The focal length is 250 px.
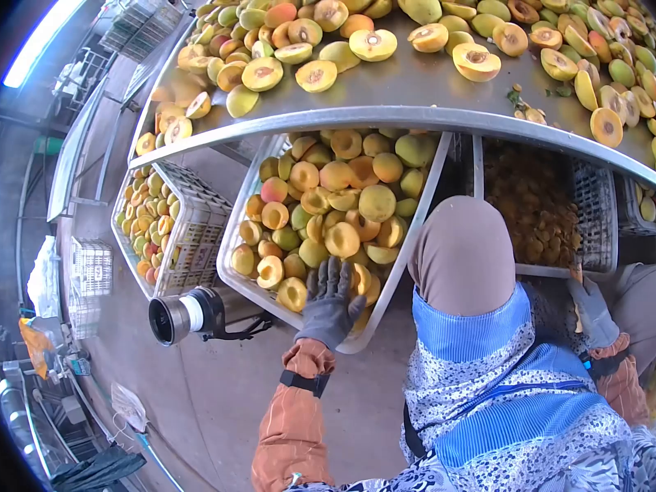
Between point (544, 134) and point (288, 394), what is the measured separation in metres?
0.45

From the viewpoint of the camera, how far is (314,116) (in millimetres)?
266

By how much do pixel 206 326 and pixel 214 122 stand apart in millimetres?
436

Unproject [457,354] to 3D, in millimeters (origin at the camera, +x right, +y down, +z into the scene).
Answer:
(154, 131, 253)

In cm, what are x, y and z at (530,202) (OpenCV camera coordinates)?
(47.8, -11.1, 45.1)

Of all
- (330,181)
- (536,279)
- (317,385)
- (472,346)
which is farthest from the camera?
(536,279)

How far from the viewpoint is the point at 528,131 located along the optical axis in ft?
0.60

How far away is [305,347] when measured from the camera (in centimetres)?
33.0

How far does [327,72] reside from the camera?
0.29 metres

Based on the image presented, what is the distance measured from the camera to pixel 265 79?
32.4 cm

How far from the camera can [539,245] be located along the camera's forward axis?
40.8 cm

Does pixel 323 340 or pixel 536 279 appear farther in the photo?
pixel 536 279

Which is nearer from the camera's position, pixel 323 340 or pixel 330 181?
pixel 323 340

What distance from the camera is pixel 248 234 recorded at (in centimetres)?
52.1

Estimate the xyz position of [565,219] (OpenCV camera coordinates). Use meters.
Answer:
(0.573, -0.072, 0.406)

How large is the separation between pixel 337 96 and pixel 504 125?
238mm

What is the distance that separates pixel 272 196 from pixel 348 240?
7.24 inches

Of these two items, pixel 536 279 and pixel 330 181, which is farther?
pixel 536 279

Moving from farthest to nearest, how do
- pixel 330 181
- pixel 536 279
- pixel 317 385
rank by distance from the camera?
pixel 536 279, pixel 330 181, pixel 317 385

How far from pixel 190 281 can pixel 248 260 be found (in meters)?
0.40

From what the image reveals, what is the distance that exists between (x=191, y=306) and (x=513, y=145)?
2.994 ft

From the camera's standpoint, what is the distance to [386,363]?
67.6cm

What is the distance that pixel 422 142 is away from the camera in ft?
1.31
